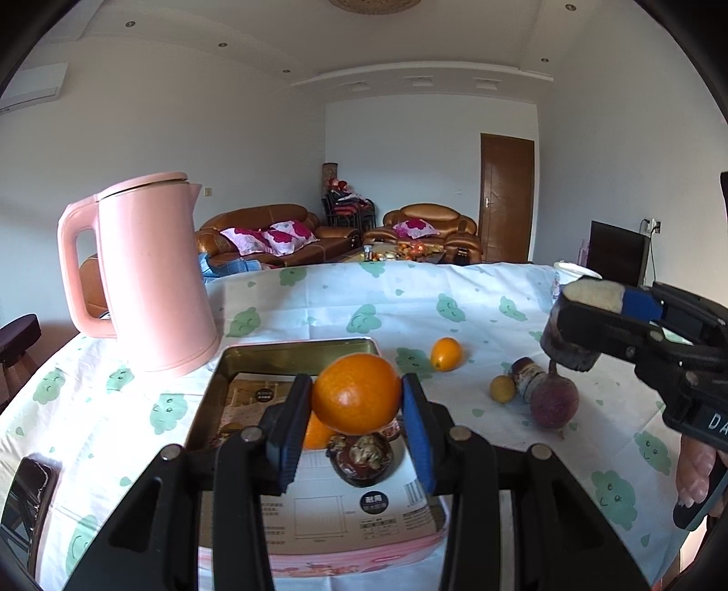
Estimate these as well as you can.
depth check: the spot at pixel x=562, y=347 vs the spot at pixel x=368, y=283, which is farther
spot at pixel x=368, y=283
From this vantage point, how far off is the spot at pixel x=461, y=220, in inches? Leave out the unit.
140.1
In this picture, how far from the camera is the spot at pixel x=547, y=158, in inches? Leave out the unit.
110.6
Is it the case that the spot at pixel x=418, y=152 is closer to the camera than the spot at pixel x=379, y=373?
Nope.
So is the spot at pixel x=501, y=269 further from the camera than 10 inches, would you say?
Yep.
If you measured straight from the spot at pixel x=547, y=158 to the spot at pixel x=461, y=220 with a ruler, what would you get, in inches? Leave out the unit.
66.8
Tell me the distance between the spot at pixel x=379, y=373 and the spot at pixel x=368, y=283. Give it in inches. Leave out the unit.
13.5
